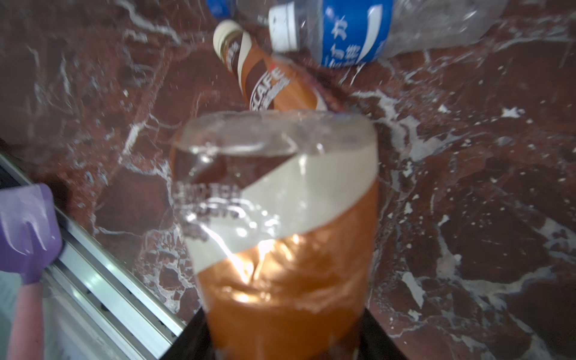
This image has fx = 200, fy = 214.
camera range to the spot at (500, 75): 17.2cm
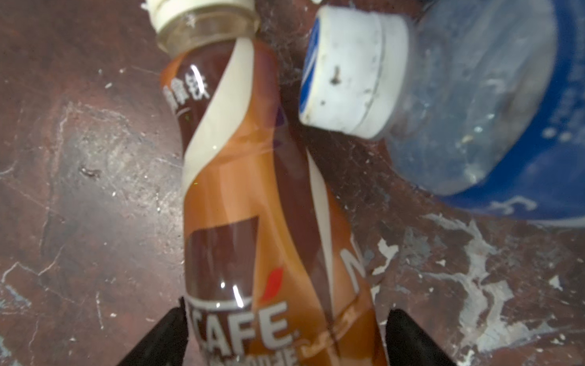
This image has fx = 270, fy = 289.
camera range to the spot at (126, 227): 11.5cm
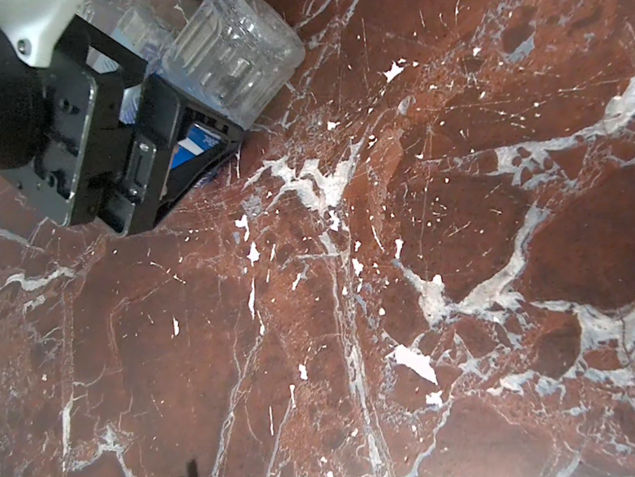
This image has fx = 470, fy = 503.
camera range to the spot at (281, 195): 31.8cm
